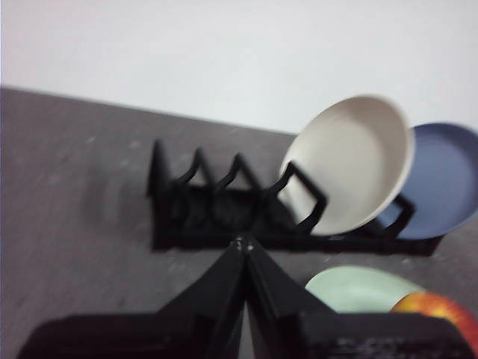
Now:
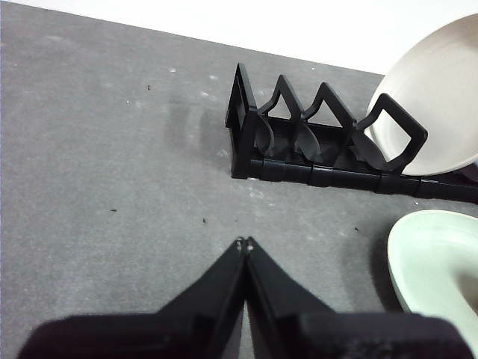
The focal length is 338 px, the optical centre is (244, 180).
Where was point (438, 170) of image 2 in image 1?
[342, 230]
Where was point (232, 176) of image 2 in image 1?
[152, 250]
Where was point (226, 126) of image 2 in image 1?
[147, 196]
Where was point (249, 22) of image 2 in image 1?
[170, 91]
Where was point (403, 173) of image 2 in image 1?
[312, 233]
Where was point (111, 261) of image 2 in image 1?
out of view
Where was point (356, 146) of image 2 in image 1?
[271, 209]
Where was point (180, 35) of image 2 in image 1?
[100, 102]
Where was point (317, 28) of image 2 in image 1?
[233, 97]
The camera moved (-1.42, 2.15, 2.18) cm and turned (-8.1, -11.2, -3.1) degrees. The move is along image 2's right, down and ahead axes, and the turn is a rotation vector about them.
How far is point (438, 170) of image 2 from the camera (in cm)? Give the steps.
Same point in image 1: (342, 230)
Lens distortion: small
Without the rotation = (342, 230) rotated by (8.1, 11.2, 3.1) degrees = (415, 191)
Parallax in x = 415 - 438 = -23 px
Pixels from centre = 415 - 244 = 171 px
Depth = (focal length × move right - pixels from centre × move ahead) / parallax = (338 × (-1.42) - 171 × 2.18) / (-23) = (-479.96 - 372.78) / (-23) = -852.74 / (-23) = 37.1 cm
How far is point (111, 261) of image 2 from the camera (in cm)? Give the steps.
Same point in image 1: out of view, so can't triangulate
Depth by eye ≈ 24.0 cm
